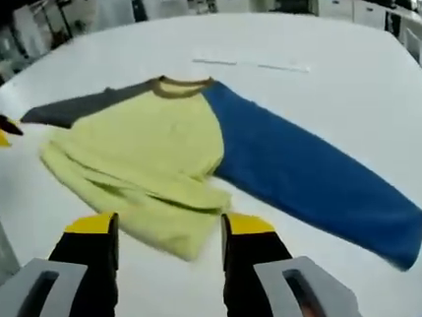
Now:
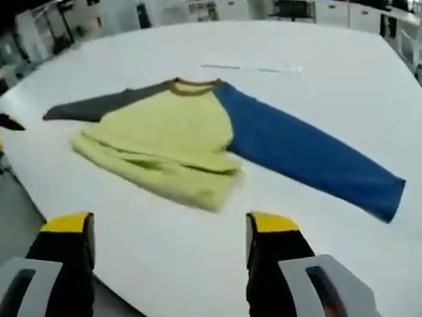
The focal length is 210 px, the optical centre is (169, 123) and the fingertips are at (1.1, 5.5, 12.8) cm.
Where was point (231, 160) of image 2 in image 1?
[218, 191]
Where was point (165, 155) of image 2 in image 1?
[136, 178]
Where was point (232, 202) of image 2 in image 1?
[213, 247]
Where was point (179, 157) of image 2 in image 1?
[151, 183]
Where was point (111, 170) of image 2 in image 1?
[75, 192]
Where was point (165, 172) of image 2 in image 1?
[133, 203]
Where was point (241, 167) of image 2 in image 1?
[230, 199]
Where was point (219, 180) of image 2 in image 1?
[199, 221]
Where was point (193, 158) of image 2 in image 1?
[170, 186]
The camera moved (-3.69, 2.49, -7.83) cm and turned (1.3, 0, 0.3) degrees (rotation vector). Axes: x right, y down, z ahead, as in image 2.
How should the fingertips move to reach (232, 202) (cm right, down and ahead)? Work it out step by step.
In image 1: (213, 247)
Lens distortion: too large to triangulate
Estimated depth ~ 25.1 cm
Right of the camera ~ 8.2 cm
Down from the camera ~ 10.2 cm
Offset = (right, down, depth) - fingertips = (8.2, 10.2, 25.1) - (1.1, 5.5, 12.8) = (7.1, 4.7, 12.3) cm
Between the fingers? no
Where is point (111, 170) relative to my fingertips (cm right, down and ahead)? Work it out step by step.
In image 1: (75, 192)
Lens distortion: too large to triangulate
Estimated depth ~ 35.6 cm
Right of the camera ~ -10.3 cm
Down from the camera ~ 8.3 cm
Offset = (right, down, depth) - fingertips = (-10.3, 8.3, 35.6) - (1.1, 5.5, 12.8) = (-11.4, 2.8, 22.8) cm
Between the fingers? no
